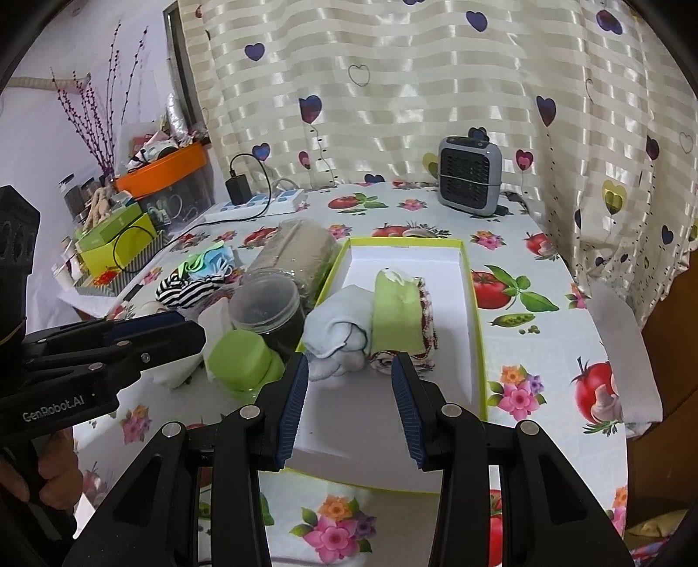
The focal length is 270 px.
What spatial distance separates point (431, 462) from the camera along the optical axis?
0.065m

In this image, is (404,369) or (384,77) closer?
(404,369)

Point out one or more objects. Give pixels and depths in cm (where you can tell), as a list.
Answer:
- crumpled white cloth (340, 327): 21.4 cm
- white sheet (619, 349)
- grey heater (469, 181): 38.7 cm
- green roll (399, 309): 22.8 cm

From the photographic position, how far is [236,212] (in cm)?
56.5

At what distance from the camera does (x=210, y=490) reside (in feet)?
0.518

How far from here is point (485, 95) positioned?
1.236 feet

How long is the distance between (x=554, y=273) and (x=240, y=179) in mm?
633

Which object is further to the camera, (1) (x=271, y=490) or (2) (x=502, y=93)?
(2) (x=502, y=93)

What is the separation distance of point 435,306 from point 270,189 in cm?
56.5

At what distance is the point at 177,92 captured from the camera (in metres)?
0.500

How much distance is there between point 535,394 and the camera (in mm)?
180

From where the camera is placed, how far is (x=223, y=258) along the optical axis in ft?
1.215

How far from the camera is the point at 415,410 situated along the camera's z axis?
8.0 centimetres

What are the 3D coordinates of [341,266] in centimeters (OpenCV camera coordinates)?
(-0.7, -3.1, 32.3)

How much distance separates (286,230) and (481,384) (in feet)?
0.901

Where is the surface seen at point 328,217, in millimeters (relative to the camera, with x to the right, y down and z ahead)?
(-35, -141, 490)

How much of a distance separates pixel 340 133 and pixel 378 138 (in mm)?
81

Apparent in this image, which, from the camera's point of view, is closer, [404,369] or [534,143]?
[404,369]
